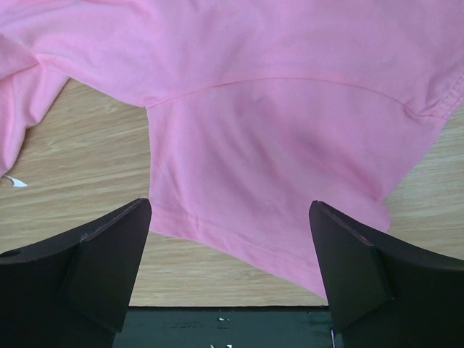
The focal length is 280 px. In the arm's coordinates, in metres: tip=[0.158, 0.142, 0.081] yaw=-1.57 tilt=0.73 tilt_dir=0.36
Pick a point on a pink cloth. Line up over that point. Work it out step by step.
Pink cloth: pixel (283, 104)
Where the gripper would land: (257, 180)
Offset right in the picture ≈ 0.017 m
Offset up in the picture ≈ 0.056 m
Picture right, in the arm's axes = (cos(yaw), sin(yaw)) = (cos(-1.57), sin(-1.57)) = (0.001, -1.000)
Picture up, in the arm's axes = (-sin(yaw), cos(yaw)) = (1.000, 0.001)
Move = offset right · picture right + offset up · picture up = 0.017 · (0.001, -1.000) + 0.056 · (1.000, 0.001) = (0.056, -0.017) m
New position = tip + move = (0.158, 0.142) + (0.056, -0.017) = (0.214, 0.125) m
Distance to move = √(0.056² + (-0.017)²) = 0.059 m
Already lined up (within 0.02 m)? 0.059 ≥ 0.02, so no
